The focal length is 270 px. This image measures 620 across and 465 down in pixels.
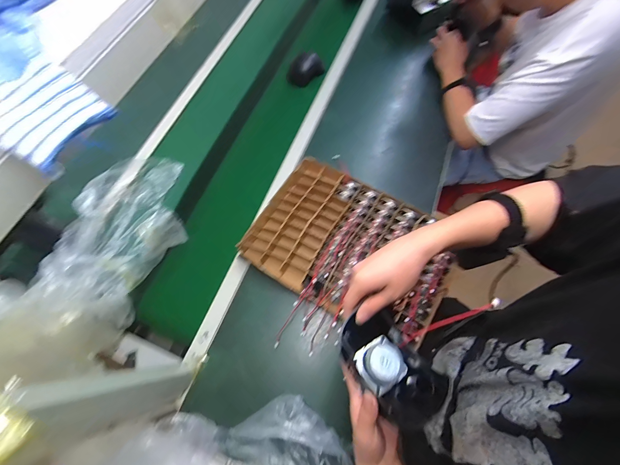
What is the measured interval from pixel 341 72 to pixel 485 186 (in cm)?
67.4

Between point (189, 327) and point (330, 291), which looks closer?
point (330, 291)

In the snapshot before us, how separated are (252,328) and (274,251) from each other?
19.0 centimetres

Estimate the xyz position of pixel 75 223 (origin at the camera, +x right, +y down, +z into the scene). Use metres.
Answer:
(-0.621, -0.023, 0.712)

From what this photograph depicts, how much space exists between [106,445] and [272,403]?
296 millimetres

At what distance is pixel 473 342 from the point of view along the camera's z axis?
1.360 feet

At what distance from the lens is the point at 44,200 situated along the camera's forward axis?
0.727 metres

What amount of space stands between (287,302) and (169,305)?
0.405 meters

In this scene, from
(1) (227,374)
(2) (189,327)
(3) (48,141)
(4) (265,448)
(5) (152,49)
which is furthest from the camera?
(2) (189,327)

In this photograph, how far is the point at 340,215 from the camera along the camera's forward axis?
0.661m

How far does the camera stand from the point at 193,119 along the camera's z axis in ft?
3.189

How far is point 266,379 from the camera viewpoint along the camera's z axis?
2.016 feet

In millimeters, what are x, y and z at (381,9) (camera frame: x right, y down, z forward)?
(259, -805, 972)

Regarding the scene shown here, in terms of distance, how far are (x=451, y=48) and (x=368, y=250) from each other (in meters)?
0.703

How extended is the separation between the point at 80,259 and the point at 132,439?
1.395 ft

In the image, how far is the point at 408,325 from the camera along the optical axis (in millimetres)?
563

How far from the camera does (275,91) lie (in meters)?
1.011

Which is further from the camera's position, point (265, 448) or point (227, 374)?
point (227, 374)

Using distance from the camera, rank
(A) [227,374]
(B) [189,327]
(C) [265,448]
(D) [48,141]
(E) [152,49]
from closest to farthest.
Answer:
1. (D) [48,141]
2. (E) [152,49]
3. (C) [265,448]
4. (A) [227,374]
5. (B) [189,327]

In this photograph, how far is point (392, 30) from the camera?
0.976 m

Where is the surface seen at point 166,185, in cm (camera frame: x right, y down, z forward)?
(-41.5, -13.7, 78.0)

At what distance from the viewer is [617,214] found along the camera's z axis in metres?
0.256

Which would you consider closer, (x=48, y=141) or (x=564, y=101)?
(x=48, y=141)
